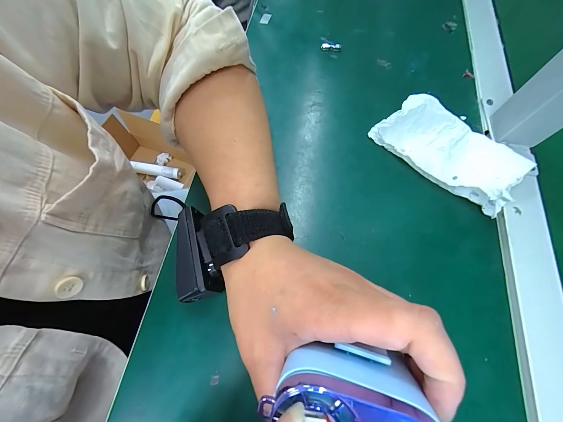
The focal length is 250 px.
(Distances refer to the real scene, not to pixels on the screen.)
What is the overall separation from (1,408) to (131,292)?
9.8 cm

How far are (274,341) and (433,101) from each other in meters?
0.274

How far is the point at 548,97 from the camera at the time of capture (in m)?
0.212

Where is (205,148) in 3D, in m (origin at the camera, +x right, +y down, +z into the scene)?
(-0.057, -0.047, 0.188)

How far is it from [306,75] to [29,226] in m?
0.303

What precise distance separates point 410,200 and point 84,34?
0.952 ft

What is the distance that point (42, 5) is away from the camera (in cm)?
14.9

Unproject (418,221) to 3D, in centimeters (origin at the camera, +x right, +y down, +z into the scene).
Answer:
(13.1, 1.0, 24.1)

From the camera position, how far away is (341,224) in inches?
9.44

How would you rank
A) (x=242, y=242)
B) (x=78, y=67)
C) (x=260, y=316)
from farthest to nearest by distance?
(x=78, y=67) > (x=242, y=242) > (x=260, y=316)

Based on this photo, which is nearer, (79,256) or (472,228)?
(79,256)

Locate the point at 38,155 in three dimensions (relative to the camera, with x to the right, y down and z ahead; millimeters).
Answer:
(-142, -32, 147)

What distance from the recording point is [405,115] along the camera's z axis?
0.844 feet

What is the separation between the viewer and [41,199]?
0.149m

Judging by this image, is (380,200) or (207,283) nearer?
(207,283)

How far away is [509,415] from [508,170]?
0.203m

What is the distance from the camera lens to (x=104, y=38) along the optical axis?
6.72 inches

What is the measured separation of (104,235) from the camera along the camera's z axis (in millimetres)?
184

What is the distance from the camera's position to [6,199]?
0.444 ft

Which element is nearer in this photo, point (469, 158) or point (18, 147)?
point (18, 147)

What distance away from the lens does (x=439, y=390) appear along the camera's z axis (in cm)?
10.0

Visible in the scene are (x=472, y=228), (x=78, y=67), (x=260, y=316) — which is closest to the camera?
(x=260, y=316)

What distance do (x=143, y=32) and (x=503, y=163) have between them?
1.109 feet
